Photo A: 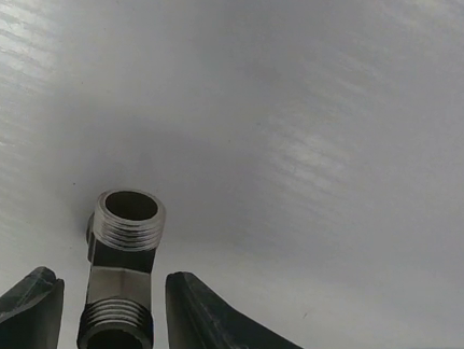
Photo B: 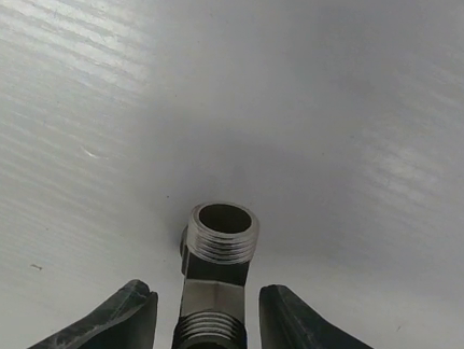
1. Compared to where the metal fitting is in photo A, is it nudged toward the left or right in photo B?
right
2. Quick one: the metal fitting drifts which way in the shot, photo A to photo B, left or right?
right
